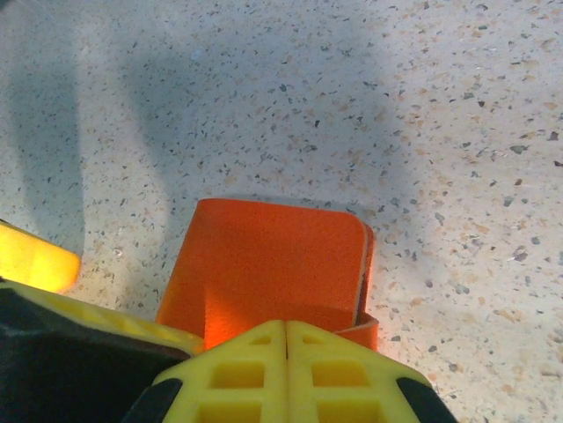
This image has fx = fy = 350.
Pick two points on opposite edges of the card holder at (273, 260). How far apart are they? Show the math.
Physical span ≈ 6.9 cm
Edge pixels: (172, 273), (371, 274)
Span in pixels = √((371 − 172)² + (274 − 273)²) = 199 px
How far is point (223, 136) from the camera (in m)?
0.162
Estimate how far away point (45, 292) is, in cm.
6.8
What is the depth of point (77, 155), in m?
0.206
